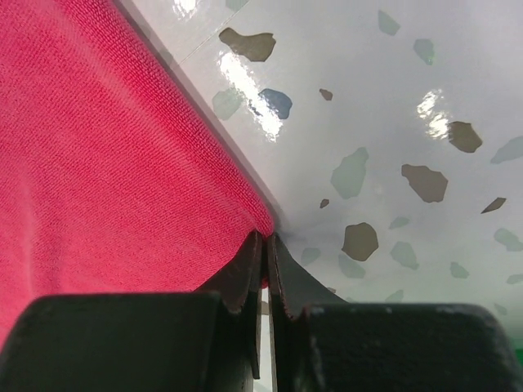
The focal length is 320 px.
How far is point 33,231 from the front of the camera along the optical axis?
0.175m

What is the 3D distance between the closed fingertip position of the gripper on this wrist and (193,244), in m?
0.036

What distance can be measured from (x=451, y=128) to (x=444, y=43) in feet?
0.091

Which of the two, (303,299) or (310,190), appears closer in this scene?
(303,299)

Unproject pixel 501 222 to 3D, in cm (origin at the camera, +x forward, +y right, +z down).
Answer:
(12.4, 9.1, 0.8)

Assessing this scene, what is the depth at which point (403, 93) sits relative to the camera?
107 mm

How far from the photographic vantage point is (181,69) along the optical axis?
11.9 centimetres

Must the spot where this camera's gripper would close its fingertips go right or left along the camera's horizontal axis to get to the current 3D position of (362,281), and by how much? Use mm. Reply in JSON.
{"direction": "right", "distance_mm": 47}

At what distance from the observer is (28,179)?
16.1 centimetres

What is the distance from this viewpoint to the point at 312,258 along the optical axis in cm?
15.4

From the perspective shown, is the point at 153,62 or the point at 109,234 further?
the point at 109,234

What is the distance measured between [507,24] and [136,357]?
12.1 centimetres

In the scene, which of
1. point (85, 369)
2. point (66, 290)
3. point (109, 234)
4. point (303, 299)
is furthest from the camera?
point (66, 290)

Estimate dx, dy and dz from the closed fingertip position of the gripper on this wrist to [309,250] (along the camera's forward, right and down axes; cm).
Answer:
(0.2, 2.1, 0.5)

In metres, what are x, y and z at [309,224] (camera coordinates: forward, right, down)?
(0.143, 0.019, 0.010)

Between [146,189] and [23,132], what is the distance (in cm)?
6.3

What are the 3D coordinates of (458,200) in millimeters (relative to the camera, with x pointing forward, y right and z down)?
(123, 73, 0)

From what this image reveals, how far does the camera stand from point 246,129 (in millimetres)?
126

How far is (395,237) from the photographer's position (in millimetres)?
137

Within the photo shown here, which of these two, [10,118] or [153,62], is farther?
[10,118]

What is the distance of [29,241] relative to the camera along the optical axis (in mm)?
180

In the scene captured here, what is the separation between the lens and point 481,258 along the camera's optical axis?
13.4 centimetres

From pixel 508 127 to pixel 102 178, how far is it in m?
0.165

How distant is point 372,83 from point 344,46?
0.015m

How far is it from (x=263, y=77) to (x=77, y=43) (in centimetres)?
7.2

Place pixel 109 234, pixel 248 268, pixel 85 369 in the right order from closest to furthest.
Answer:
pixel 85 369 < pixel 248 268 < pixel 109 234

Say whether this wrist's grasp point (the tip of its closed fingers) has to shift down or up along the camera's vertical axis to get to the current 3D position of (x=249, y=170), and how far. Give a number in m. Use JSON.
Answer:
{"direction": "up", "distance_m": 0.031}
